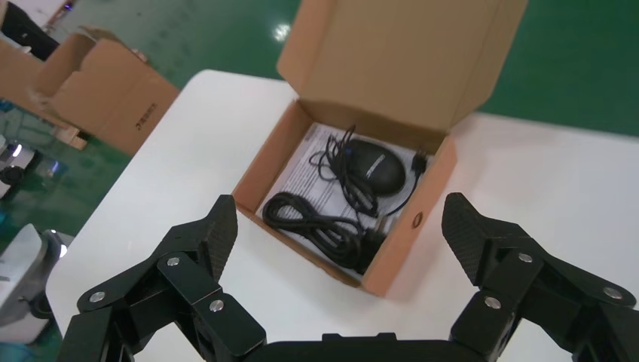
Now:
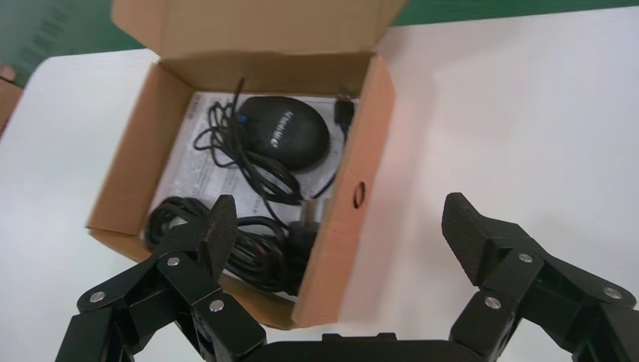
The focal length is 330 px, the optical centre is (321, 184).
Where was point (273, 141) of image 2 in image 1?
[369, 172]
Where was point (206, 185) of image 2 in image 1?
[310, 189]
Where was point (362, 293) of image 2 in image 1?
[405, 284]
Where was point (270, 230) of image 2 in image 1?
[355, 228]
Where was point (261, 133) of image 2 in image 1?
[362, 166]
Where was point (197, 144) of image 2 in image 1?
[311, 160]
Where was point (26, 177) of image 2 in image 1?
[175, 153]
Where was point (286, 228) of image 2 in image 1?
[364, 231]
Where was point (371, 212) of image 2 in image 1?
[423, 232]
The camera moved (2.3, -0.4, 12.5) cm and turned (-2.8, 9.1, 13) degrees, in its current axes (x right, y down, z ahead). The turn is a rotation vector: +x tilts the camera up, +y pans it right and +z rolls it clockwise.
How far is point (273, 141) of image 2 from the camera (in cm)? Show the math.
In image 1: (369, 172)
Lens distortion: small
Without the rotation = (369, 172) rotated by (2.8, -9.1, -13) degrees = (311, 152)
Shift in x = 311 - 273 = 38 px
Pixels from centre = 311 - 321 = -10 px
Depth = (focal length * move right - pixels from centre * move ahead) / shift = (330 * 2.3 - (-10) * 12.5) / 38 = (759 - (-125)) / 38 = 884 / 38 = 23.3 cm
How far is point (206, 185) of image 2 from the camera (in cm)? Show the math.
In image 1: (310, 189)
Lens distortion: small
Without the rotation = (310, 189) rotated by (2.8, -9.1, -13) degrees = (257, 181)
Shift in x = 257 - 206 = 51 px
Pixels from centre = 257 - 321 = -64 px
Depth = (focal length * move right - pixels from centre * move ahead) / shift = (330 * 2.3 - (-64) * 12.5) / 51 = (759 - (-800)) / 51 = 1559 / 51 = 30.6 cm
